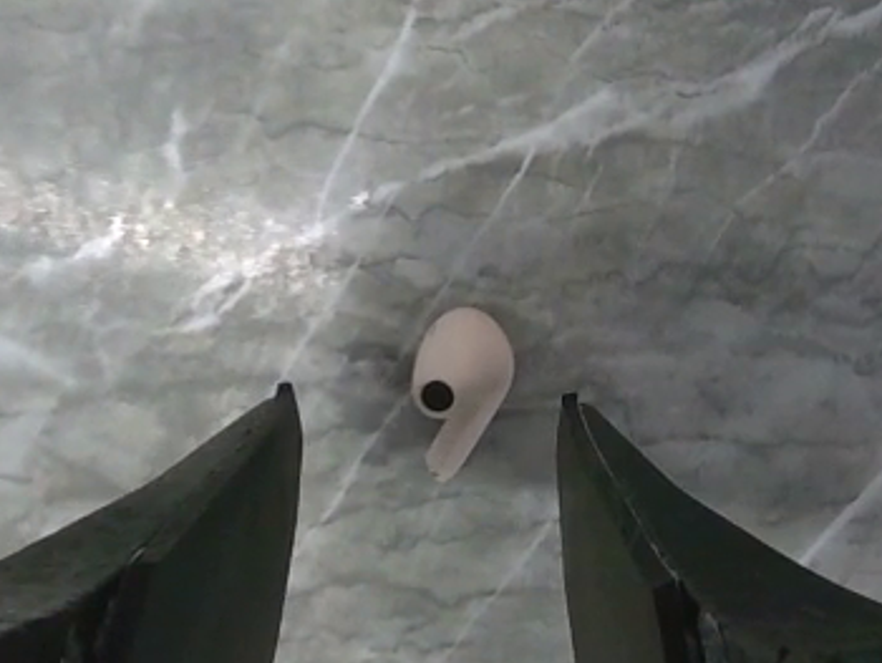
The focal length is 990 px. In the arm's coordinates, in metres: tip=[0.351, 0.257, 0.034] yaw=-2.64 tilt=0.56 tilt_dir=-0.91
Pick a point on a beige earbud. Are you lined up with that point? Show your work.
Beige earbud: pixel (467, 356)
Spot straight below the gripper: (428, 408)
Offset right in the picture: about 0.006 m
Offset up in the picture: about 0.008 m
Picture right, in the arm's axes = (cos(yaw), sin(yaw)) = (cos(-2.64), sin(-2.64)) = (-0.877, -0.481)
Picture up, in the arm's axes = (-sin(yaw), cos(yaw)) = (0.481, -0.877)
Move = offset right * picture right + offset up * picture up = 0.006 * (-0.877, -0.481) + 0.008 * (0.481, -0.877) = (-0.001, -0.010) m
Goal = tip + move = (0.351, 0.257) + (-0.001, -0.010) = (0.350, 0.247) m
Distance to move = sqrt((-0.001)^2 + (-0.010)^2) = 0.010 m
Lined up (within 0.02 m)? 0.010 < 0.02, so yes
